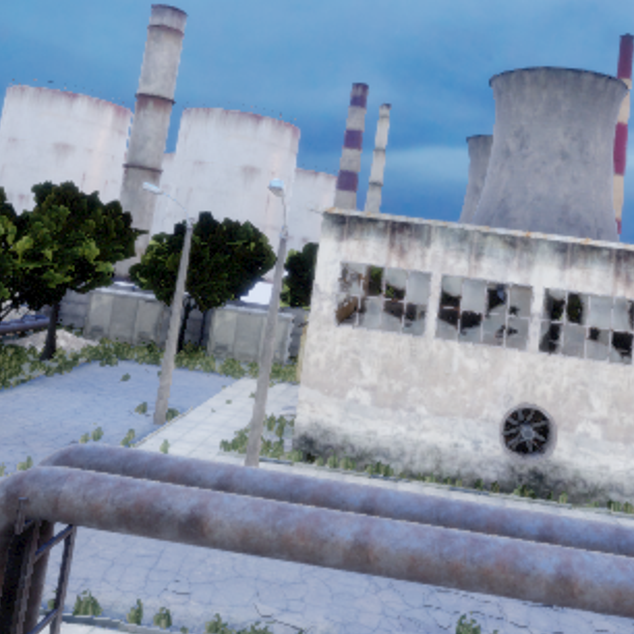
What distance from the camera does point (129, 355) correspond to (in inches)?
1760

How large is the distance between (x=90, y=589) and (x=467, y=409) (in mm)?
14898

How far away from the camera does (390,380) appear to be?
1074 inches

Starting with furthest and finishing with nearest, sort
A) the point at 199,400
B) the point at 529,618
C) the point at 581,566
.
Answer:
the point at 199,400 → the point at 529,618 → the point at 581,566

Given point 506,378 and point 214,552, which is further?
point 506,378

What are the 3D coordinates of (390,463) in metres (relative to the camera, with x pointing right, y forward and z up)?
(3.00, 27.17, -5.34)

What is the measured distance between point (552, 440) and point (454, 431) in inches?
145

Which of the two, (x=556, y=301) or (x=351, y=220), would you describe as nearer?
(x=351, y=220)

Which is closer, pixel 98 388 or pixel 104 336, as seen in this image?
pixel 98 388

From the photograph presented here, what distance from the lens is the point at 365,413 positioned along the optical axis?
27.5m

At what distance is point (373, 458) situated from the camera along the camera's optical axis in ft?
90.7

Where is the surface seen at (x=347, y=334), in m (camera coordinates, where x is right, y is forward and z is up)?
(1.33, 27.38, -0.48)

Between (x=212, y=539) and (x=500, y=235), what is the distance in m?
20.7

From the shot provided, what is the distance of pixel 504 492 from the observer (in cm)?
2699

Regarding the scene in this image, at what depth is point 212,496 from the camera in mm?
8362

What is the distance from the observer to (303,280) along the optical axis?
5088cm

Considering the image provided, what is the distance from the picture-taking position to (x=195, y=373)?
1668 inches

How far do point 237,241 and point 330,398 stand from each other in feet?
89.4

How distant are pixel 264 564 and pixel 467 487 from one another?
10589 millimetres

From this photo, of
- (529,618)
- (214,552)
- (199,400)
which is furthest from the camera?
(199,400)

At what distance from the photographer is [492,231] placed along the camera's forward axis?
25.7 meters

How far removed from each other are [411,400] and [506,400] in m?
3.73

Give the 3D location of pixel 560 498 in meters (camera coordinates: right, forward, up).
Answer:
(9.43, 26.52, -6.64)
